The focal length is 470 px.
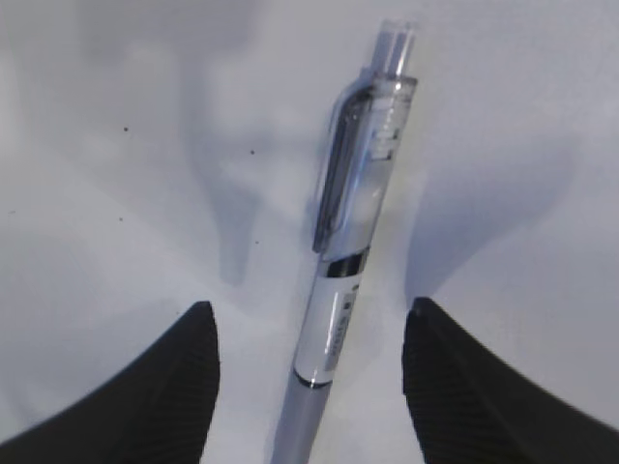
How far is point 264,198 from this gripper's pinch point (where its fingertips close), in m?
0.032

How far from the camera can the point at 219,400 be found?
151 mm

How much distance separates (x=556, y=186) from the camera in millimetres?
117

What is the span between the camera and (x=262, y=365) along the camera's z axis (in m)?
0.145

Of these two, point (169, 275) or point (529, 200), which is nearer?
point (529, 200)

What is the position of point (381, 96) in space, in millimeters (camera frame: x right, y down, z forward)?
(16, -27, 108)

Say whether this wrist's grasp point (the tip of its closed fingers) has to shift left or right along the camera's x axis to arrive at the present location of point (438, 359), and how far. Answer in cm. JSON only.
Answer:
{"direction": "right", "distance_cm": 2.6}

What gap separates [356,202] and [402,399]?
66mm

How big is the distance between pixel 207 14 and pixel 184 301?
0.079 meters

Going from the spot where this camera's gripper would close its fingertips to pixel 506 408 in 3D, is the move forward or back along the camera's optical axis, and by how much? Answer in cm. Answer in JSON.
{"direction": "back", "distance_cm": 4.9}

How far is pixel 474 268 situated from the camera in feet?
0.415

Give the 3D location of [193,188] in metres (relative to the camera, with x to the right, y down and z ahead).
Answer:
(-0.032, -0.007, 0.130)

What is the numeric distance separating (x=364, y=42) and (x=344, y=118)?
18 millimetres

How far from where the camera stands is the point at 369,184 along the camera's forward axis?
11.4cm

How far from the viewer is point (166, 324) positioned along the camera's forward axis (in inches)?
5.69

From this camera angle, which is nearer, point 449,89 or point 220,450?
point 449,89

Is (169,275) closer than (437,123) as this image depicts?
No

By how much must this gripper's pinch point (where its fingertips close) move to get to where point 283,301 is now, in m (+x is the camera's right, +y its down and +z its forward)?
(-0.007, 0.000, 0.016)

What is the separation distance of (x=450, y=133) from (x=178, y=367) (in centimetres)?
8.1

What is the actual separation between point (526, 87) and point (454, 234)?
3.9 cm

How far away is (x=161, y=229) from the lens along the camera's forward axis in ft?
0.442

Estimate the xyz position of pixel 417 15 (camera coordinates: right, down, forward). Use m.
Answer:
(0.024, -0.045, 0.109)

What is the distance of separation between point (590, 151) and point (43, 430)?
0.123m

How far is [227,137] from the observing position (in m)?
0.124

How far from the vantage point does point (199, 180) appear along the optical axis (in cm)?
12.9
